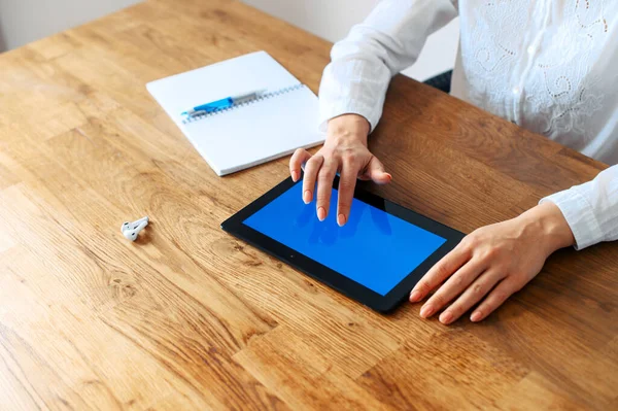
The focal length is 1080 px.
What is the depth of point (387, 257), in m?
1.25
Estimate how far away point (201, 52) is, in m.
1.69
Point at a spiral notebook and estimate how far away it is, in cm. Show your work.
Location: (243, 120)
Endpoints: (148, 91), (317, 122)
Apparent size = sqrt((317 - 148)**2 + (122 - 91)**2) = 172 px
Real size ~ 24.3 cm
Distance from the camera = focal length * real size / apparent size = 1080 * 24.3 / 172 = 152.6 cm
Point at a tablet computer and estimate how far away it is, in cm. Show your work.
Location: (349, 247)
Endpoints: (228, 218), (438, 260)
Apparent size = sqrt((438 - 228)**2 + (260 - 218)**2) = 214 px
Real size ~ 25.4 cm
Distance from the camera = focal length * real size / apparent size = 1080 * 25.4 / 214 = 128.2 cm
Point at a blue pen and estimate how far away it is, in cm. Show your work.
Location: (222, 103)
Endpoints: (181, 114), (265, 91)
Apparent size = sqrt((265 - 181)**2 + (114 - 91)**2) = 87 px
Real size ~ 12.4 cm
Distance from the camera = focal length * real size / apparent size = 1080 * 12.4 / 87 = 153.9 cm
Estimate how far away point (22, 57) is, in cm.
171.3
